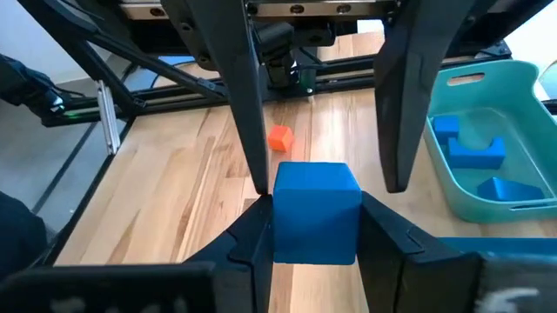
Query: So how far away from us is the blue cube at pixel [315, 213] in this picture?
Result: Somewhere near 9.4 centimeters.
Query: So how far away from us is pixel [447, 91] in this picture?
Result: Somewhere near 40.6 centimeters.
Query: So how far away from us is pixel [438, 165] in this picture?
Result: Somewhere near 35.2 centimeters.
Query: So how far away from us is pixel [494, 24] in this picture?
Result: Somewhere near 11.8 centimeters.
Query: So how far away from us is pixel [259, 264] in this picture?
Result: Somewhere near 6.8 centimeters.
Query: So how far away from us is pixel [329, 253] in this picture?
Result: Somewhere near 9.7 centimeters.
